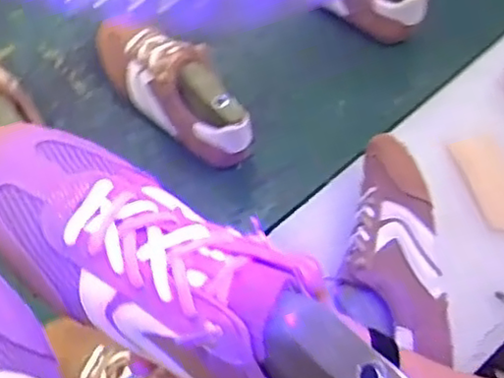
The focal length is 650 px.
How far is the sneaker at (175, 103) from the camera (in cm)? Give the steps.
Edges: (100, 24), (251, 146)
Real size across the line of sight ≈ 24.0 cm
Size in pixels = √((251 - 100)² + (146 - 24)²) = 194 px
Distance from the camera = focal length · real size / size in pixels = 650 · 24.0 / 194 = 80.4 cm
